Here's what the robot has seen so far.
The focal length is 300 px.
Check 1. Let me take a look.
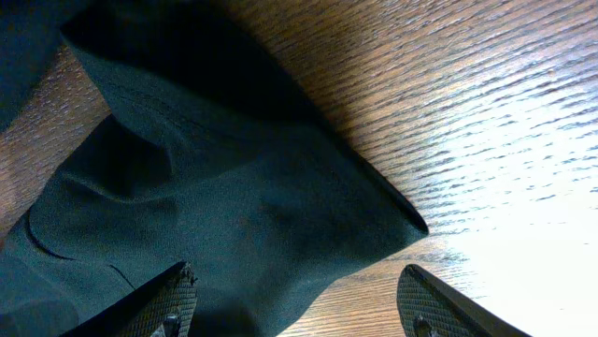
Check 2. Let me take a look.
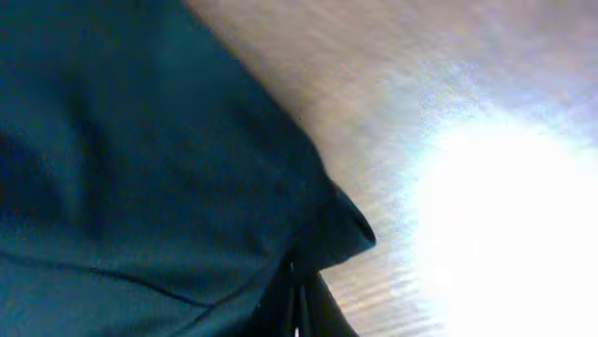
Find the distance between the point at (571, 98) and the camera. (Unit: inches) 3.0
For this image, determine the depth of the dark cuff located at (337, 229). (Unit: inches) 3.6
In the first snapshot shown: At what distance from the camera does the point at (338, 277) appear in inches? 4.8
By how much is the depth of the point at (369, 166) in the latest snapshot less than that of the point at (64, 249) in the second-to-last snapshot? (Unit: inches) 1.8
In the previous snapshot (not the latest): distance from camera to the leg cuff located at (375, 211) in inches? 4.1
